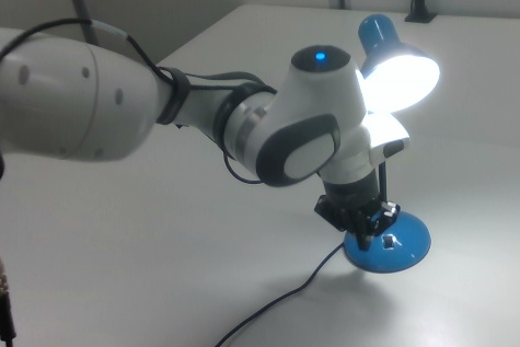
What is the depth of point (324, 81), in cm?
75.5
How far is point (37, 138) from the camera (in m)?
0.562
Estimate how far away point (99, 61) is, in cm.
58.6
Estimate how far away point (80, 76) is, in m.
0.567
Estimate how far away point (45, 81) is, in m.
0.546
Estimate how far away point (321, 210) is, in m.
0.973
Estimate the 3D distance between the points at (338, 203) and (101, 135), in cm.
39.4
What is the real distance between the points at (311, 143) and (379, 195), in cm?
20.9
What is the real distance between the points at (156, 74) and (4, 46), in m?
0.198
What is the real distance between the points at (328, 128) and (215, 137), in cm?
15.0
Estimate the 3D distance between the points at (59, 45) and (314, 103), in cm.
29.1
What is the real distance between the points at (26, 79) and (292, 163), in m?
0.310
